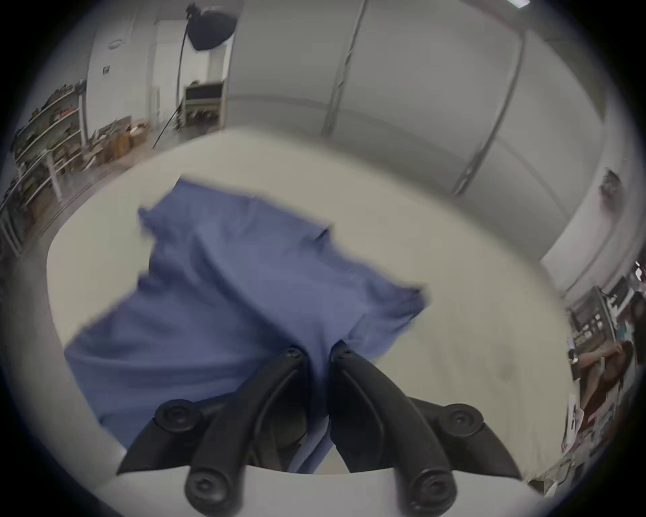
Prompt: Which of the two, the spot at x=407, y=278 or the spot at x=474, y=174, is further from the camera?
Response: the spot at x=474, y=174

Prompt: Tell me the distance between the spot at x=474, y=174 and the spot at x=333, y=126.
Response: ~1024 millimetres

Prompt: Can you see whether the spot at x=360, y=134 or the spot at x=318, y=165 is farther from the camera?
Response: the spot at x=360, y=134

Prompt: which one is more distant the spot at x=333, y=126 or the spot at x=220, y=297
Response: the spot at x=333, y=126

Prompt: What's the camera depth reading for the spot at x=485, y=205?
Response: ~1027 millimetres

